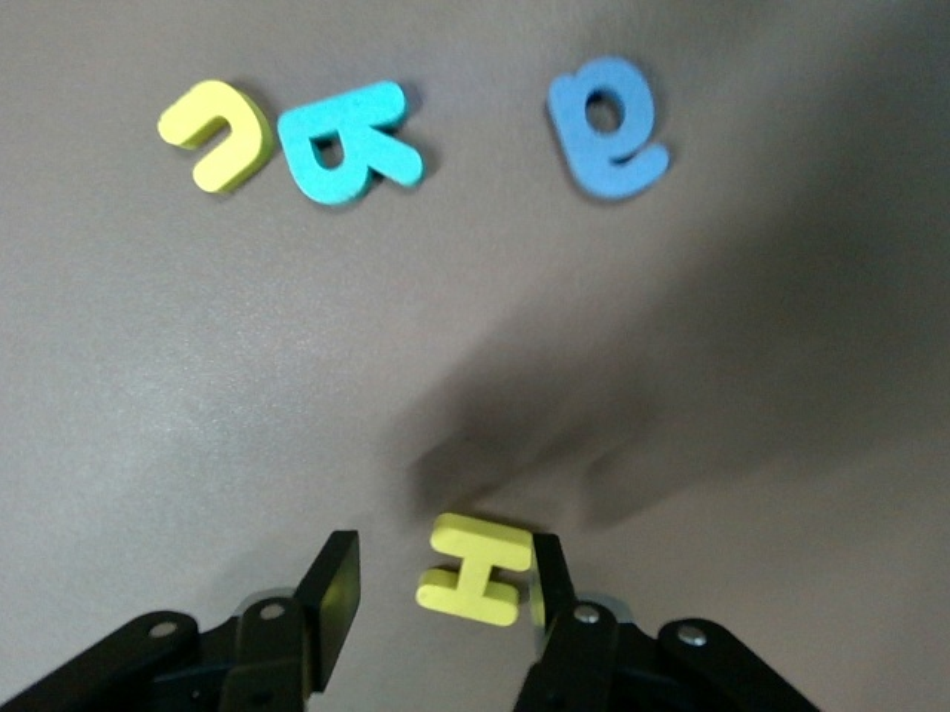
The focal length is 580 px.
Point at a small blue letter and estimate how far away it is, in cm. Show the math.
Location: (615, 163)
Endpoints: (586, 64), (632, 194)
Span in the image = √((632 − 586)² + (194 − 64)²) = 138 px
Physical span ≈ 3.4 cm
Depth = focal length × physical span / span in the image = 580 × 3.4 / 138 = 14.3 cm
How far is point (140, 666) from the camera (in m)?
0.096
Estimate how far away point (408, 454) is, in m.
0.174
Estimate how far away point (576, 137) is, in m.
0.144
